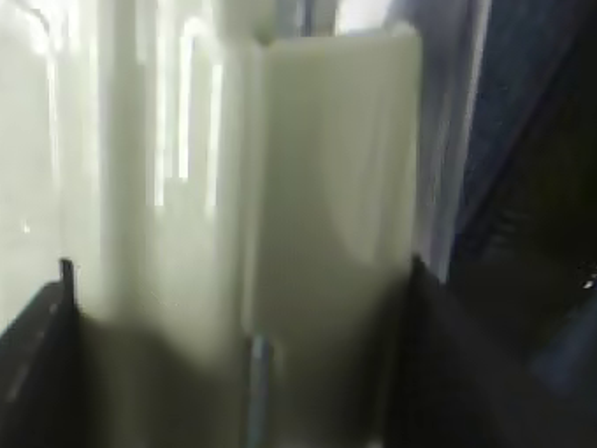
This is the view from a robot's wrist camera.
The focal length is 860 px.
In this picture, how far from the camera is the lunch box at <208, 160>?
(A) 15.5cm
(B) 8.6cm
B
How much distance separates the camera from the spot at pixel <545, 429>?
(A) 16.9cm
(B) 8.3cm
(C) 34.6cm
B
The lunch box at <208, 160> to the spot at pixel <545, 429>, how far?
(A) 2.2cm
(B) 13.9cm
(C) 4.0cm
(D) 7.5cm
C
What's the distance from my viewpoint to the spot at pixel <158, 155>?
(A) 14.1cm
(B) 9.0cm
(C) 22.2cm
B
Please tell me the depth of the spot at pixel <304, 246> as seen from the camera.
(A) 9.0cm
(B) 17.7cm
A
What's the distance to the spot at pixel <60, 304> from the camera position?
(A) 6.1cm
(B) 3.6cm
(C) 2.1cm
(D) 10.4cm
D
